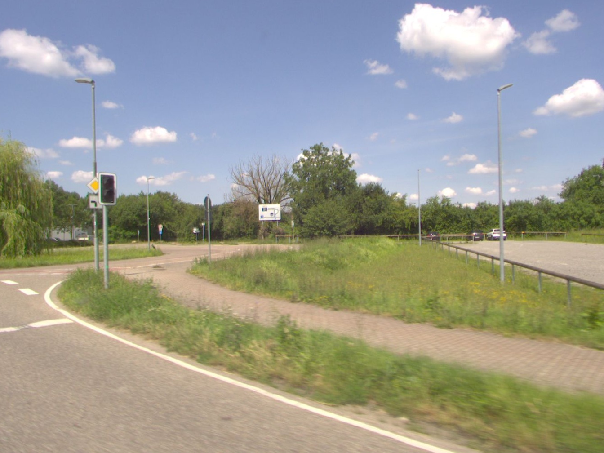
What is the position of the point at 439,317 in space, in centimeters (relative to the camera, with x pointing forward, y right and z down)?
(815, 256, 163)

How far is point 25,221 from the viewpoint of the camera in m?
33.2

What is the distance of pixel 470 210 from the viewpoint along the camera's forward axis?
210 ft

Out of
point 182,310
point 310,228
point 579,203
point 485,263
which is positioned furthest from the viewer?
point 579,203

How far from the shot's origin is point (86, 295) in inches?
354

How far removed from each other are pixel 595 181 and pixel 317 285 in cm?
7080

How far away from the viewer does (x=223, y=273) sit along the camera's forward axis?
15.2 metres

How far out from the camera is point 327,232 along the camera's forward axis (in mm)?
41948

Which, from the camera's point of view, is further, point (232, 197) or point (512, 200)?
point (232, 197)

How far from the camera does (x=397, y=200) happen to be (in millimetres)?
70666

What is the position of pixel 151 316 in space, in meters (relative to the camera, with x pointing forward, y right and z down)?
(7.12, -2.43, 1.40)

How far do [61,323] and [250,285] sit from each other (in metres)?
6.12

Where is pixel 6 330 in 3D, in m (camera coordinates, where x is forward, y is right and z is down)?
(7.25, -4.87, 1.64)

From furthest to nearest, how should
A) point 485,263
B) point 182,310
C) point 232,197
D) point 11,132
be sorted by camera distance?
point 232,197 > point 11,132 > point 485,263 > point 182,310

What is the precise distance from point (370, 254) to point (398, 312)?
2200 cm

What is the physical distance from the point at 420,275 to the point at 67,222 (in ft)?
235

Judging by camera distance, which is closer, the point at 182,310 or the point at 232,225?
the point at 182,310

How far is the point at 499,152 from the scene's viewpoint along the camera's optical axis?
18.4 meters

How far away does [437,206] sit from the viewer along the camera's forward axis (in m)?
64.2

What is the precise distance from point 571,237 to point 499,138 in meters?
41.3

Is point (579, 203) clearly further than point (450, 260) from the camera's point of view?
Yes

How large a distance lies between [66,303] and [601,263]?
93.3ft

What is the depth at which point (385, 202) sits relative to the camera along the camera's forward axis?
6604 centimetres
